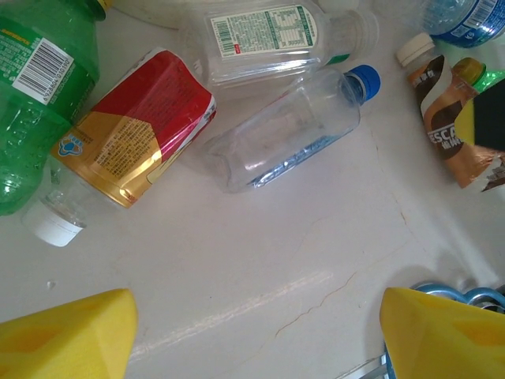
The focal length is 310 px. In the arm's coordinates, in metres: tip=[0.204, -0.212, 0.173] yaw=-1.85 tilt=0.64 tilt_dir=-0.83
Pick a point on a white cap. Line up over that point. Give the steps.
White cap: pixel (53, 229)
Going straight down, the gripper lands at: (183, 252)
Gap right in the picture: about -0.080 m
Gap up in the picture: about 0.020 m
Picture right, in the arm's axes = (cos(yaw), sin(yaw)) = (cos(-1.85), sin(-1.85)) = (-0.276, -0.961)
Picture up, in the arm's axes = (-sin(yaw), cos(yaw)) = (0.961, -0.276)
Move = gap right * picture right + gap up * picture up = -0.080 * (-0.276, -0.961) + 0.020 * (0.961, -0.276) = (0.041, 0.071) m
Goal = tip + move = (0.204, -0.212) + (0.041, 0.071) = (0.245, -0.141) m
Distance to move = sqrt(0.041^2 + 0.071^2) = 0.082 m
Already lined up (within 0.02 m)? 0.082 >= 0.02, so no
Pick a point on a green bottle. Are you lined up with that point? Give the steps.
Green bottle: pixel (50, 74)
Going straight down, the gripper lands at: (183, 252)
Gap right in the picture: about -0.081 m
Gap up in the picture: about 0.104 m
Picture right, in the arm's axes = (cos(yaw), sin(yaw)) = (cos(-1.85), sin(-1.85)) = (-0.276, -0.961)
Picture up, in the arm's axes = (-sin(yaw), cos(yaw)) = (0.961, -0.276)
Move = gap right * picture right + gap up * picture up = -0.081 * (-0.276, -0.961) + 0.104 * (0.961, -0.276) = (0.122, 0.049) m
Goal = tip + move = (0.204, -0.212) + (0.122, 0.049) = (0.326, -0.163) m
Distance to move = sqrt(0.122^2 + 0.049^2) = 0.131 m
Lined up (within 0.02 m)? 0.131 >= 0.02, so no
